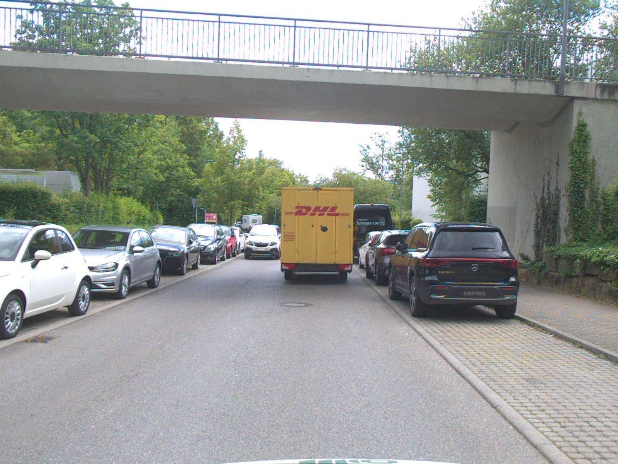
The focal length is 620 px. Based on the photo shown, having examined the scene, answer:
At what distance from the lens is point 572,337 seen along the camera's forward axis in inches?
346

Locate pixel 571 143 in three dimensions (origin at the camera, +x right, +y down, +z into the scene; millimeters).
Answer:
(7399, -2368, 17498)

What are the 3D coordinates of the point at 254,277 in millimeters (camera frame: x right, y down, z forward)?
(-1761, 1393, 20069)

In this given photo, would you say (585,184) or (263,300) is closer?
(263,300)

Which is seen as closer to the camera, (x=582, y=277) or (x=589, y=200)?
(x=582, y=277)

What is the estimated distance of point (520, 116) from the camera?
1825cm

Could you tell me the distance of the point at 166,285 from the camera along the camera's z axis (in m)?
16.6

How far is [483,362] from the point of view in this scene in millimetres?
7281

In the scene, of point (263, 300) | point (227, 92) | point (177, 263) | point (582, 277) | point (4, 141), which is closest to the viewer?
point (263, 300)

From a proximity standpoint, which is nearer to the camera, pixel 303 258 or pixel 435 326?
pixel 435 326

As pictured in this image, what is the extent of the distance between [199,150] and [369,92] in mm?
47784

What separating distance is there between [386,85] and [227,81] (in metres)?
4.22

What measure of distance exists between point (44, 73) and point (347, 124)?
9.59 m

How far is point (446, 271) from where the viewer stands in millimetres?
10529

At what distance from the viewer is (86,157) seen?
29937 mm

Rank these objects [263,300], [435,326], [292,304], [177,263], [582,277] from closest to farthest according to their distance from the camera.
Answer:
[435,326] < [292,304] < [263,300] < [582,277] < [177,263]

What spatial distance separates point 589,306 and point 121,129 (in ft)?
75.7

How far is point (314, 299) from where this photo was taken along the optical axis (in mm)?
14160

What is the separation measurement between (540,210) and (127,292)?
41.2 feet

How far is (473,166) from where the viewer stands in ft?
97.8

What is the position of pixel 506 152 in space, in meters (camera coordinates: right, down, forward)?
(6.91, -2.64, 21.75)

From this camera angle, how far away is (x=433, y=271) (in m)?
10.5

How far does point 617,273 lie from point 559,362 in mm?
7293
